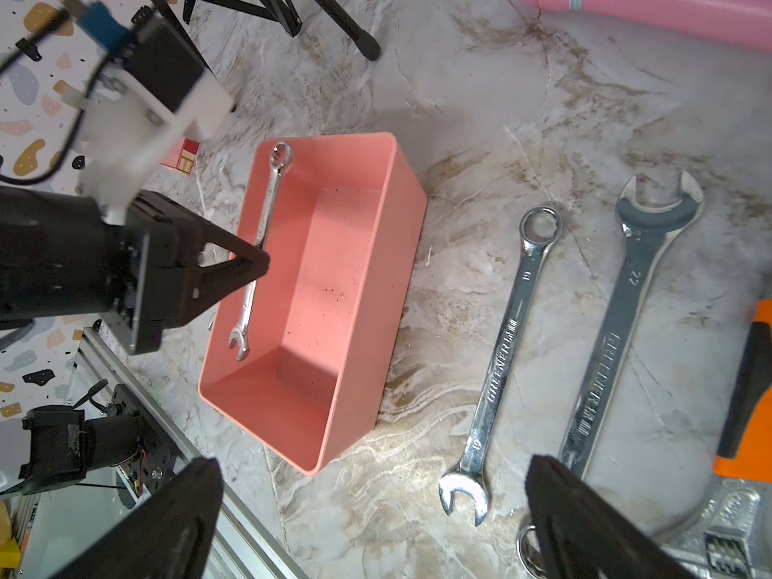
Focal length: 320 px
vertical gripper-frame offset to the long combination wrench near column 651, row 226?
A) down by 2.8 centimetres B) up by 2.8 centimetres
B) up by 2.8 centimetres
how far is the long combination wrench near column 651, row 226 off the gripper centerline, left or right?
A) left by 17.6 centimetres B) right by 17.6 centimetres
B) right by 17.6 centimetres
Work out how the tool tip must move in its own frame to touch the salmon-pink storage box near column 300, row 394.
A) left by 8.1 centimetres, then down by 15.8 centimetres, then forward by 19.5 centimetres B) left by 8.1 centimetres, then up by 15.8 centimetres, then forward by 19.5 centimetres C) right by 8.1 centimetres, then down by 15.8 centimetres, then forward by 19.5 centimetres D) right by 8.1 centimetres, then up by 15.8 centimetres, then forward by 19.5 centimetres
A) left by 8.1 centimetres, then down by 15.8 centimetres, then forward by 19.5 centimetres
